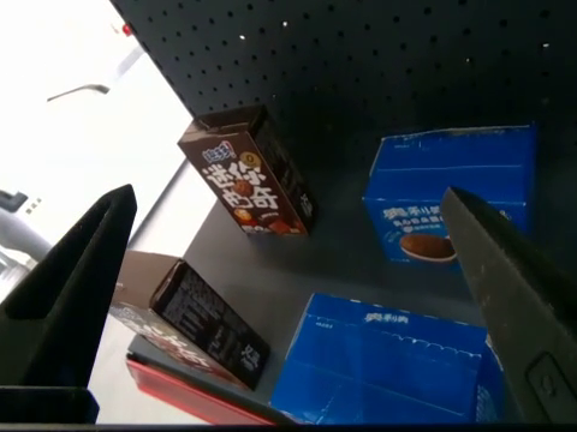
The spot at (41, 205) — depth (inches)? -> roughly 59 in
The brown carton at (251, 174) — depth (inches)? -> roughly 15 in
The spot at (475, 366) — depth (inches)? -> roughly 8 in
